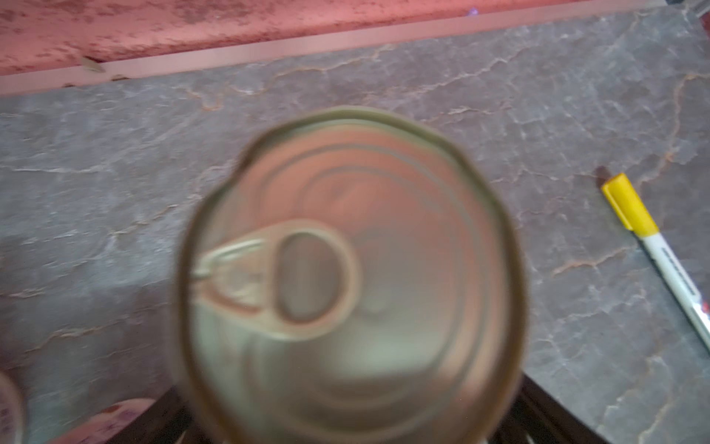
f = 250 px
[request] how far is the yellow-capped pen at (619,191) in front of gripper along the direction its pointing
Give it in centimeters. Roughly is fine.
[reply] Approx. 10 centimeters.
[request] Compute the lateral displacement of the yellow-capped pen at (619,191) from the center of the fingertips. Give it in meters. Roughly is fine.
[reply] Right: 0.19 meters.
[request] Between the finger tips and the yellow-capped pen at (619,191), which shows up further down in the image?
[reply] The finger tips.
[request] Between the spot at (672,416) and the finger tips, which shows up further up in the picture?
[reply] The finger tips.
